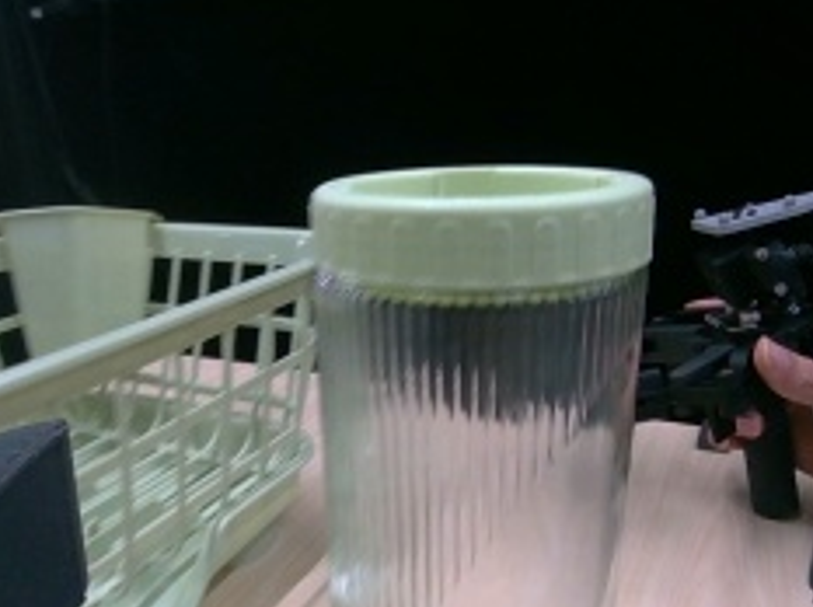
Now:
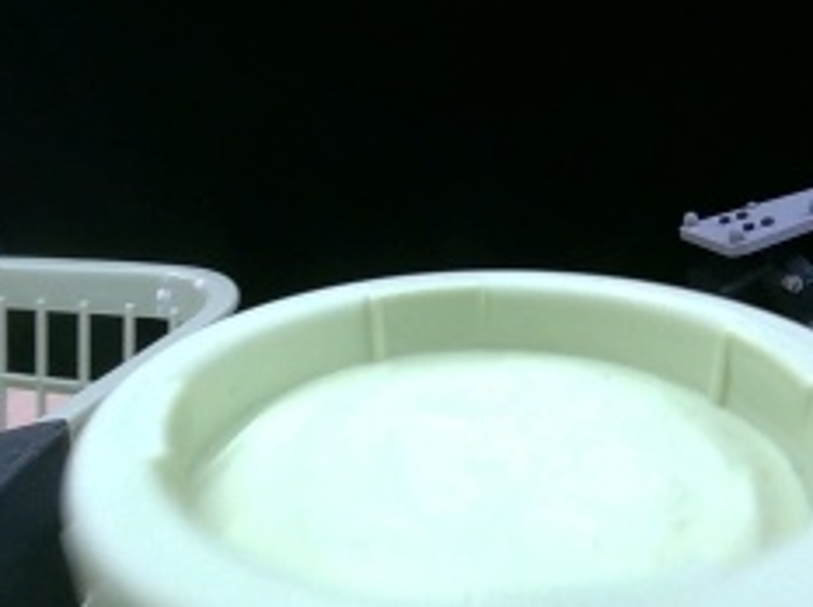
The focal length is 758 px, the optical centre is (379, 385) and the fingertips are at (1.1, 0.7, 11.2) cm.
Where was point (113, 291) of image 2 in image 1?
[261, 246]
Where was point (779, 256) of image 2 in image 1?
[760, 234]
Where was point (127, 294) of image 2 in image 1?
[272, 248]
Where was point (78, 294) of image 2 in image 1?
[235, 248]
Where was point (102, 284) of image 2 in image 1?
[254, 241]
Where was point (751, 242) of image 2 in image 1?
[734, 224]
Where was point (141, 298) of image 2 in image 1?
[282, 251]
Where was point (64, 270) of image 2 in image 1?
[225, 231]
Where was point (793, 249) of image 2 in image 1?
[772, 230]
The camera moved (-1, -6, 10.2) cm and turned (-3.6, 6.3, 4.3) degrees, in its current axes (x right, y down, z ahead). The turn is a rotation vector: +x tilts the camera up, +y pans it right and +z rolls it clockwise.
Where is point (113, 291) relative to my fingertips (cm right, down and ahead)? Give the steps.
In image 1: (261, 246)
Lens distortion: small
Corrected for the turn = (261, 246) rotated by (3.6, -6.3, -4.3) degrees = (159, 205)
Shift in y = 205 - 291 = -86 px
Pixels from centre = 205 - 385 = -180 px
Depth = (focal length × move down - pixels from centre × move ahead) / shift = (758 × (-6) - (-180) × 10.2) / (-86) = (-4548 - (-1836)) / (-86) = -2712 / (-86) = 31.5 cm
Right of the camera = (x - centre x) × depth / focal length = (113 - 379) × 31.5 / 758 = -11.1 cm
Down from the camera = (y - centre y) × depth / focal length = (291 - 385) × 31.5 / 758 = -3.9 cm
From the fingertips = (right, down, depth) - fingertips = (-11.1, -3.9, 31.5) - (1.1, 0.7, 11.2) = (-12.2, -4.6, 20.3) cm
Between the fingers? no
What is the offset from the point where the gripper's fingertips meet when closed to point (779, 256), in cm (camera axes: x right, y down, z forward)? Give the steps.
In image 1: (760, 234)
Lens distortion: small
Corrected for the turn = (760, 234) rotated by (3.6, -6.3, -4.3) degrees = (652, 168)
Shift in x = 652 - 779 = -127 px
Pixels from centre = 652 - 379 = 273 px
Depth = (focal length × move right - pixels from centre × move ahead) / shift = (758 × (-1) - 273 × 10.2) / (-127) = (-758 - 2784.6) / (-127) = -3542.6 / (-127) = 27.9 cm
Right of the camera = (x - centre x) × depth / focal length = (779 - 379) × 27.9 / 758 = 14.7 cm
Down from the camera = (y - centre y) × depth / focal length = (256 - 385) × 27.9 / 758 = -4.7 cm
From the fingertips = (right, down, depth) - fingertips = (14.7, -4.7, 27.9) - (1.1, 0.7, 11.2) = (13.6, -5.4, 16.7) cm
Between the fingers? no
